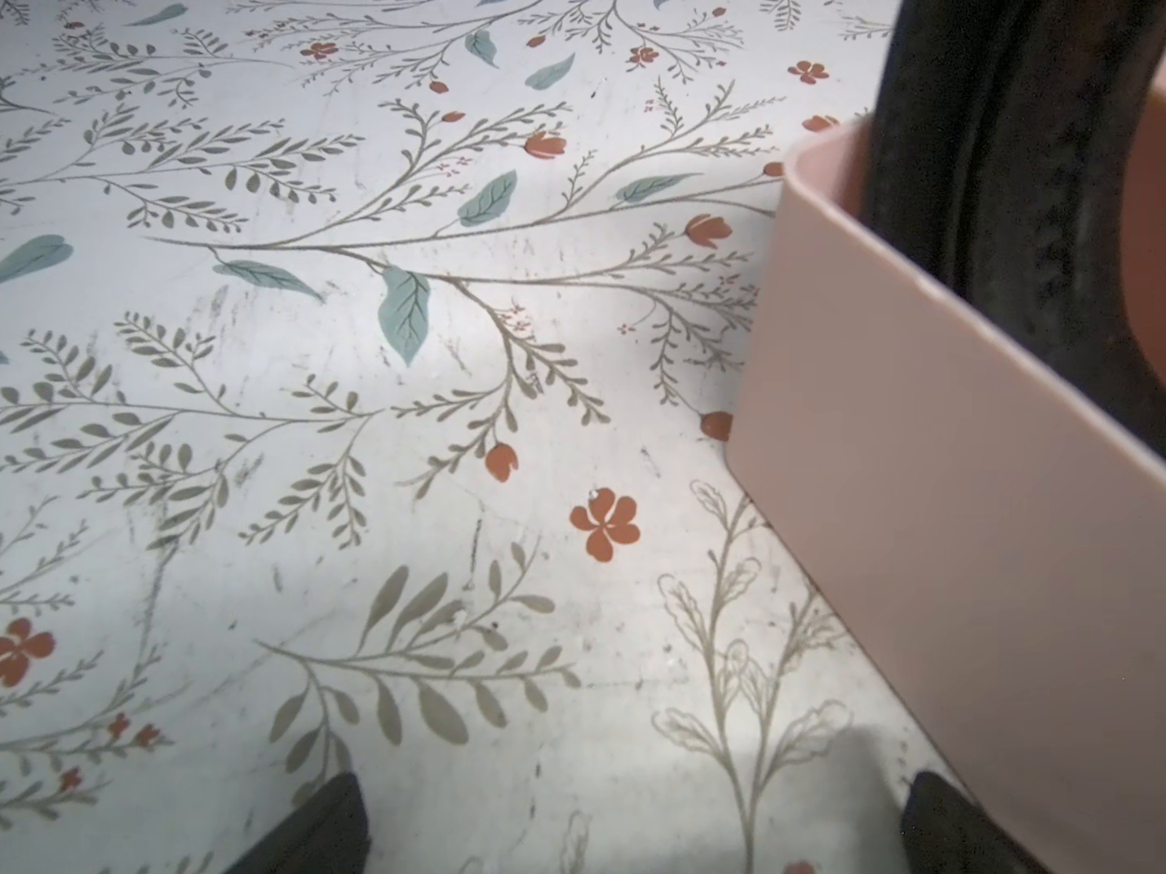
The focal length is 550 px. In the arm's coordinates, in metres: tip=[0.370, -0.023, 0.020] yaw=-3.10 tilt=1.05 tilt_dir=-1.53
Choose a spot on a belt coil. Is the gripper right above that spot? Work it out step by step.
Belt coil: at (994, 170)
Going straight down, the gripper lands at: (633, 804)
Error right in the picture ≈ 0.051 m
Error up in the picture ≈ 0.065 m
Picture right, in the arm's axes = (cos(yaw), sin(yaw)) = (cos(-3.10), sin(-3.10)) = (-0.999, -0.042)
Picture up, in the arm's axes = (-sin(yaw), cos(yaw)) = (0.042, -0.999)
Move = error right × picture right + error up × picture up = 0.051 × (-0.999, -0.042) + 0.065 × (0.042, -0.999) = (-0.048, -0.067) m
Target = tip + move = (0.370, -0.023) + (-0.048, -0.067) = (0.322, -0.090) m
Distance to move = √((-0.048)² + (-0.067)²) = 0.082 m
Lined up (within 0.02 m)? 0.082 ≥ 0.02, so no
